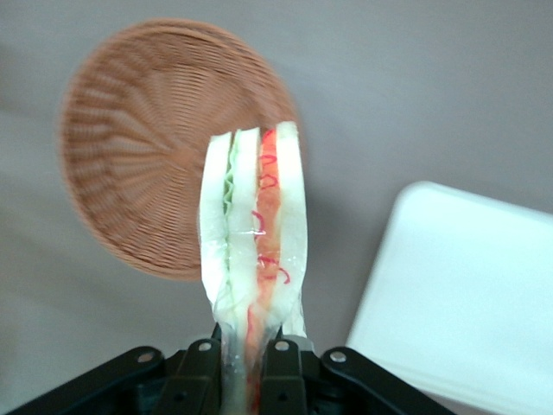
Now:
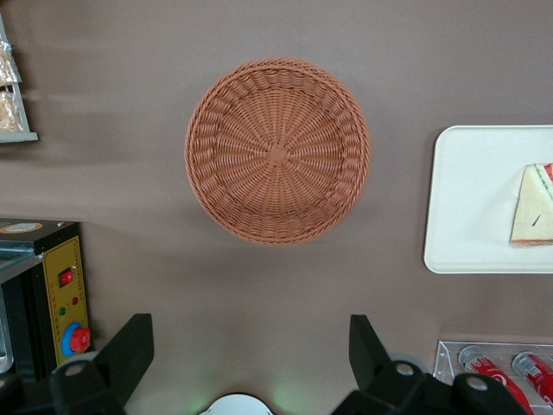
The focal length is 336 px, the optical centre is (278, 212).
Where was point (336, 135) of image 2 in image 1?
hidden
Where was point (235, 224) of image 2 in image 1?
[107, 230]
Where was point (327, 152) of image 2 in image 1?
hidden
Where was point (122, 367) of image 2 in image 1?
on the gripper
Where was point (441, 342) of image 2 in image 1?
out of view
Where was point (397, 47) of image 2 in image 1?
[379, 55]
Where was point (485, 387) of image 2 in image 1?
on the gripper
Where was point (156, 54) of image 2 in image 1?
out of view
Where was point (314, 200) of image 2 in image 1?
hidden
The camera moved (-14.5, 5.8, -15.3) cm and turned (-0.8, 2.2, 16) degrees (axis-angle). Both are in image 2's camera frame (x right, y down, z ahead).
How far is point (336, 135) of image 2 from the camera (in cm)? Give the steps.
Same point in image 1: hidden, so can't triangulate
Estimated depth ≈ 55.5 cm
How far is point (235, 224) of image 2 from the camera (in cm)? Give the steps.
Same point in image 1: (107, 230)
Lens distortion: small
Corrected for the turn = (107, 230) rotated by (0.8, -2.2, -16) degrees = (102, 275)
Disparity in x = 102 − 235 = -133 px
Pixels from centre = 102 − 278 = -176 px
Depth = (focal length × move right − pixels from centre × move ahead) ÷ disparity = (336 × (-14.5) − (-176) × (-15.3)) ÷ (-133) = (-4872 − 2692.8) ÷ (-133) = -7564.8 ÷ (-133) = 56.9 cm
